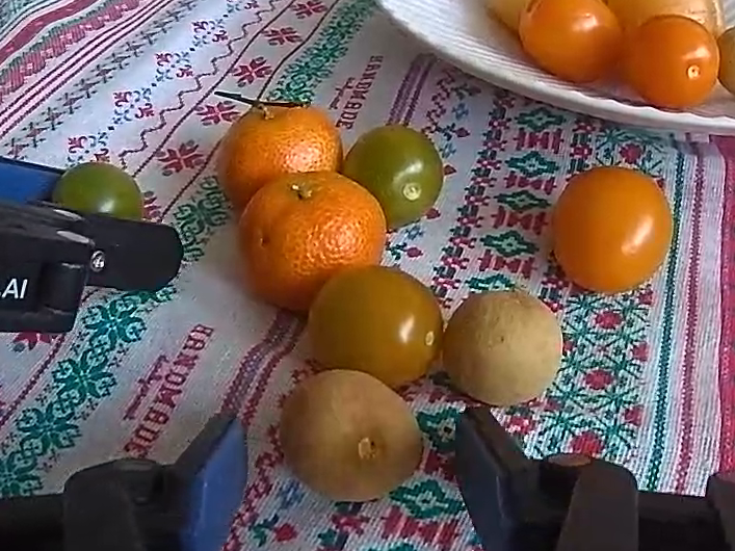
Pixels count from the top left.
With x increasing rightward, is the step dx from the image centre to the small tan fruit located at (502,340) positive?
yes

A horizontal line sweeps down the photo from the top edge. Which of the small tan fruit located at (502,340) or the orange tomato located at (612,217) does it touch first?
the orange tomato

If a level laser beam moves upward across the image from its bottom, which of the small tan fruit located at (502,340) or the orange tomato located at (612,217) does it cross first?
the small tan fruit

